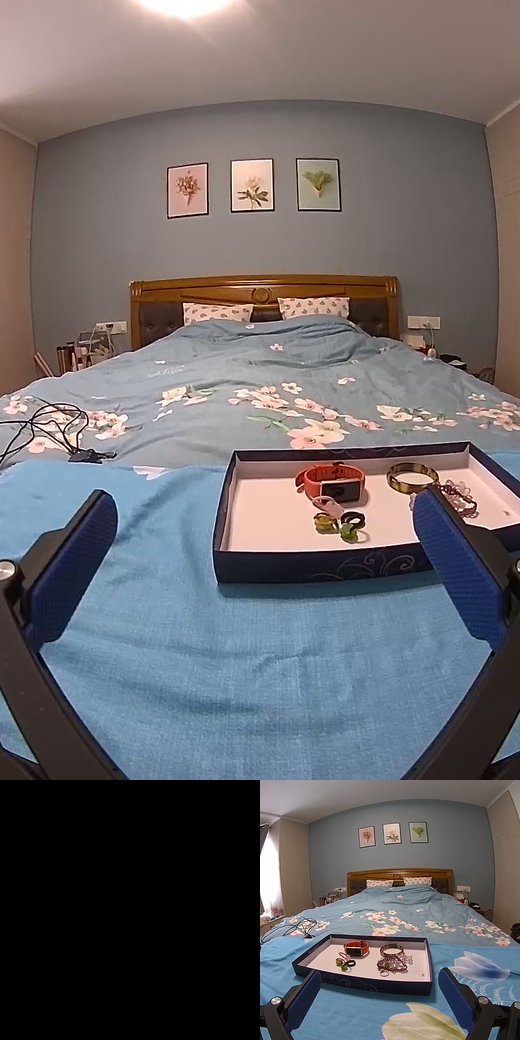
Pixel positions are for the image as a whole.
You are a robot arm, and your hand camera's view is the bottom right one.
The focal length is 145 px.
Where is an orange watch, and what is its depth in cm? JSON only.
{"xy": [356, 948], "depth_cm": 36.0}
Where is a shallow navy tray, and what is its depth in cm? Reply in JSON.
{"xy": [373, 986], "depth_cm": 24.1}
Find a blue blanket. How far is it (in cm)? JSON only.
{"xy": [354, 1022], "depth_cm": 18.2}
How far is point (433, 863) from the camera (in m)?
2.06
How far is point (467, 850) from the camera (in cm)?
180.4
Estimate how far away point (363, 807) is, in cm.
196.0
